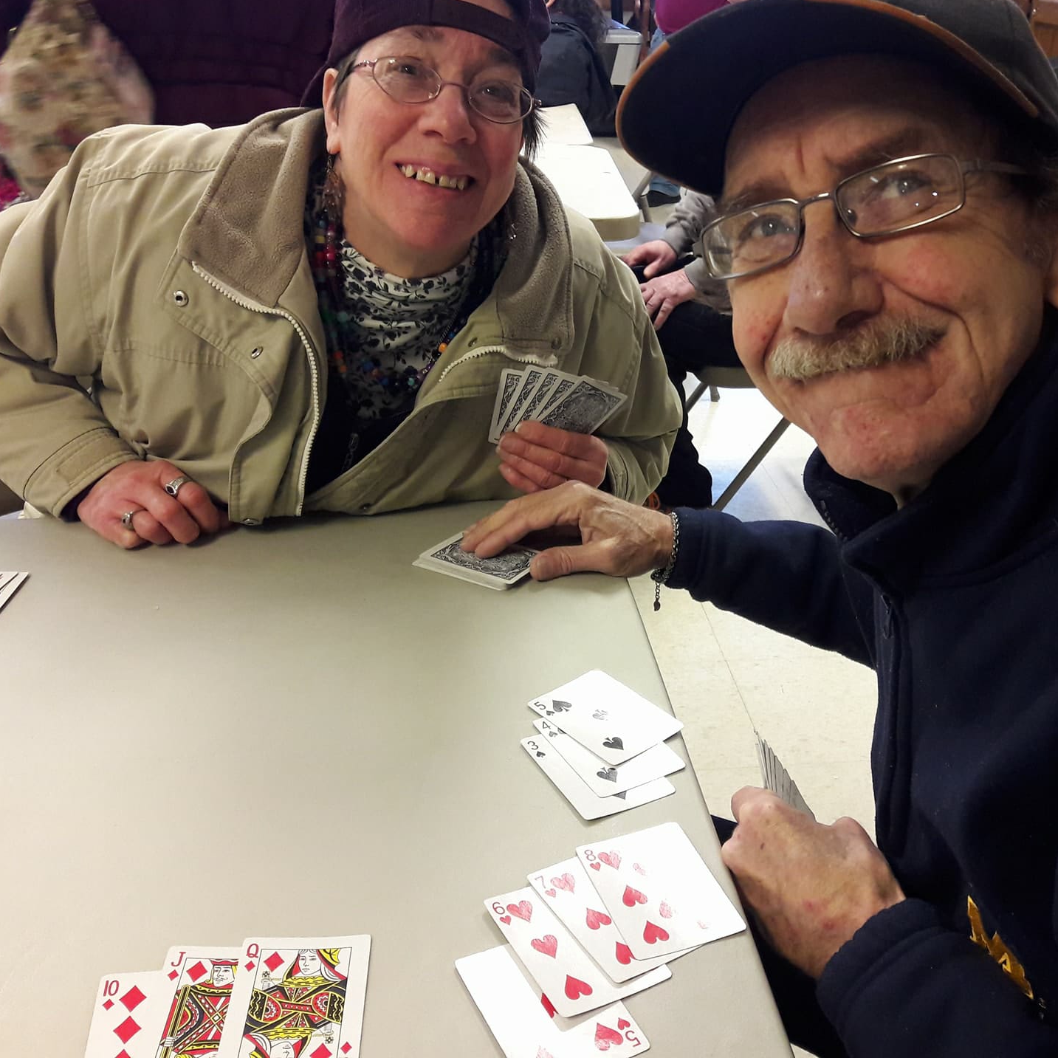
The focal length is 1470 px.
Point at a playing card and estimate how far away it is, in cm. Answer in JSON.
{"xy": [558, 955], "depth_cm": 77.5}
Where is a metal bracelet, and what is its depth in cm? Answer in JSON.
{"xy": [667, 567], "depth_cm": 110.8}
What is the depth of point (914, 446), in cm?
80.4
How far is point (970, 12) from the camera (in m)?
0.768
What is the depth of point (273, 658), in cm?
98.0
